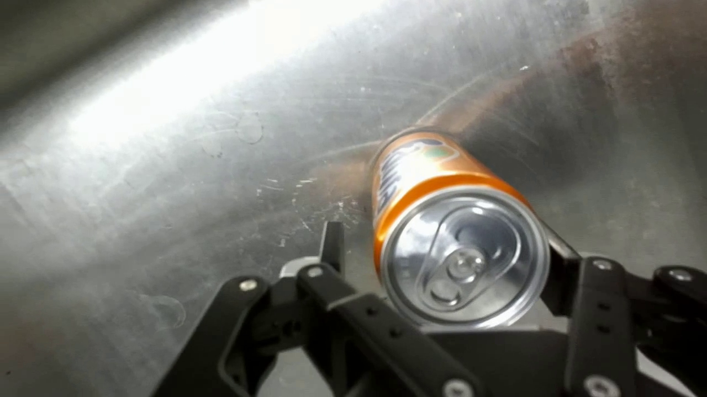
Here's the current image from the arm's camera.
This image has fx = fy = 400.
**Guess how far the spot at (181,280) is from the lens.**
The spot at (181,280) sits 0.249 m from the camera.

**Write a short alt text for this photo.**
Gripper beside an orange drink can on metal

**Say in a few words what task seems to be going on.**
Picking up a drink can

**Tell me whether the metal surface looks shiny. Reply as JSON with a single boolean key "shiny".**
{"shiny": true}

